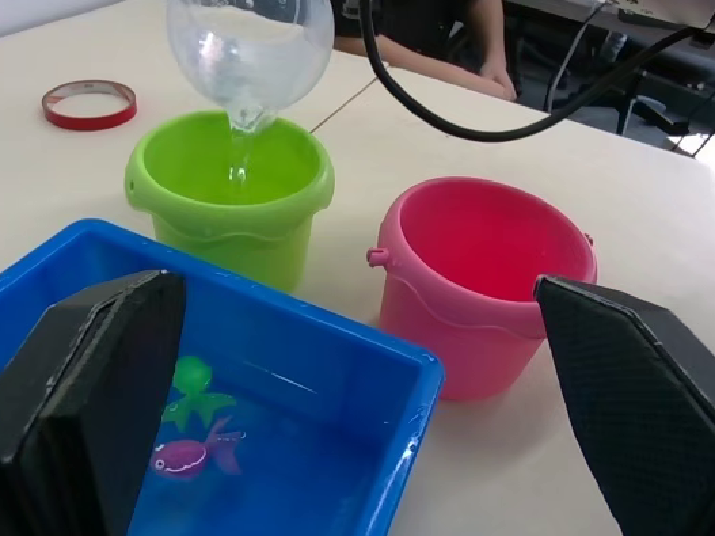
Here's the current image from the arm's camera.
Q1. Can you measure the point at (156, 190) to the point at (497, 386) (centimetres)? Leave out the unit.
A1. 21.0

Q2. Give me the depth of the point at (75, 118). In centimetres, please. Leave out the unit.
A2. 48.7

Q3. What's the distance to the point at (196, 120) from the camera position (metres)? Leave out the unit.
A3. 0.336

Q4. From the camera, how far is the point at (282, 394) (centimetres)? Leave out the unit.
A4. 26.2

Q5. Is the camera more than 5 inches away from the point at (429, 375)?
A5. yep

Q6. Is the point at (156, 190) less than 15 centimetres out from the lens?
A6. nope

